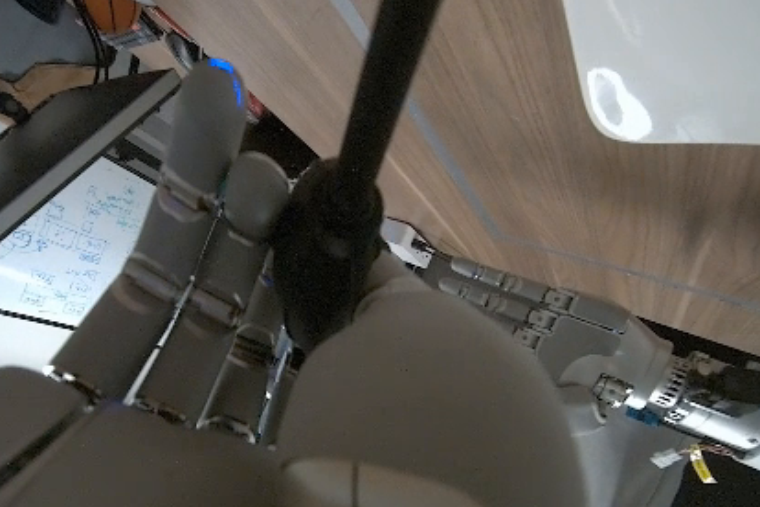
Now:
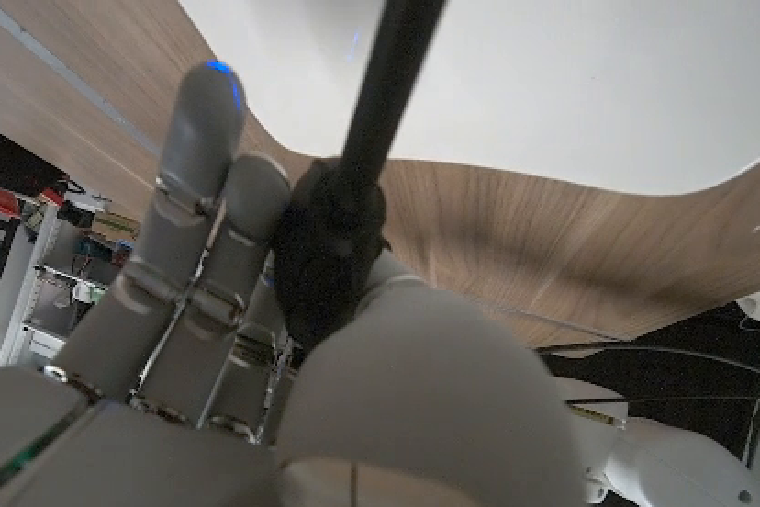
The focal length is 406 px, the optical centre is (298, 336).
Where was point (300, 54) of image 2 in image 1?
[662, 58]
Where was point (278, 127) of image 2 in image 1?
[605, 118]
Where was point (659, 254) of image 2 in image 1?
out of view
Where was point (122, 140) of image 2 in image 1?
[403, 131]
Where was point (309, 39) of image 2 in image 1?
[679, 47]
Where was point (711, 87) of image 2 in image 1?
out of view
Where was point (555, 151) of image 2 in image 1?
out of view
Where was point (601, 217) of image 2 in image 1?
out of view
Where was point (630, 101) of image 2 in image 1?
out of view
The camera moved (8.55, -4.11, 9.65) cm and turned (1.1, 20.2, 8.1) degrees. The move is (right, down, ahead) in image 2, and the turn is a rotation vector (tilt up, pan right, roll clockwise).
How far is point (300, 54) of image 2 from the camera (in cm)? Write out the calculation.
Match in image 1: (662, 58)
Lens distortion: small, but non-square pixels can throw off triangulation
Depth by eye ≈ 17.2 cm
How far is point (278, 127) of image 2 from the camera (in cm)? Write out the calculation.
Match in image 1: (605, 118)
Lens distortion: small, but non-square pixels can throw off triangulation
Depth by eye ≈ 21.4 cm
